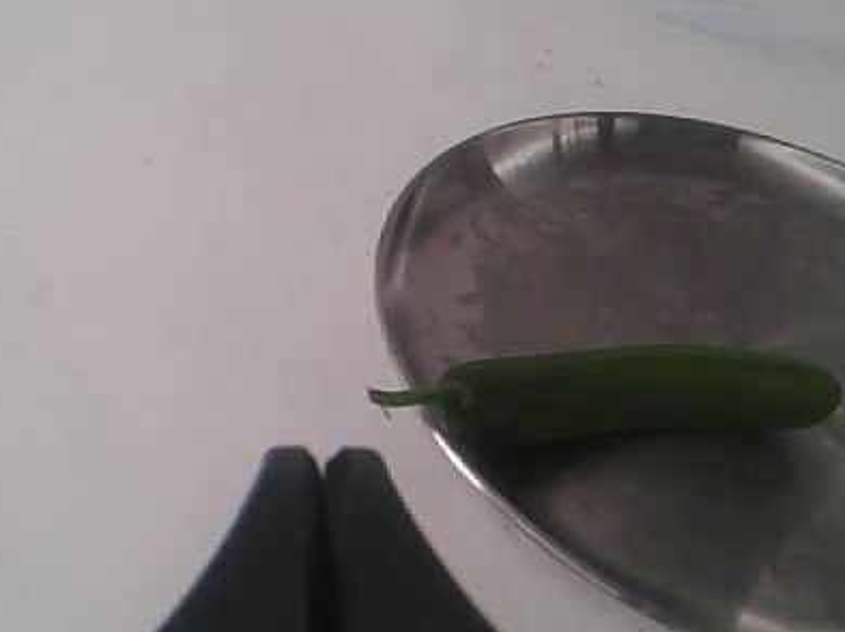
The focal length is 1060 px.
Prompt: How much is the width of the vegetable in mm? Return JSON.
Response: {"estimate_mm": 24}

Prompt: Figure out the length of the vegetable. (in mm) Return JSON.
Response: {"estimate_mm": 125}

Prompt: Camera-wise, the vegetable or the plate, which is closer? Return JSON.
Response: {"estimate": "vegetable"}

